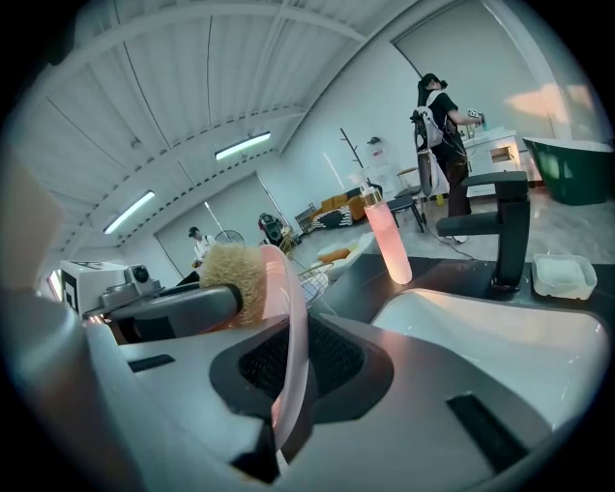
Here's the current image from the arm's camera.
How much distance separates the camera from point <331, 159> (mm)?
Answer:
3086
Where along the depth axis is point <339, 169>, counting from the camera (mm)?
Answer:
3082
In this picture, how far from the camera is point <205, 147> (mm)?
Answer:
2124
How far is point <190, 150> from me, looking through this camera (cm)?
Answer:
169
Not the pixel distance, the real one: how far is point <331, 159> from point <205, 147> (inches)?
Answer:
105
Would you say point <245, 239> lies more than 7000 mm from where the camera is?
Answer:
No.
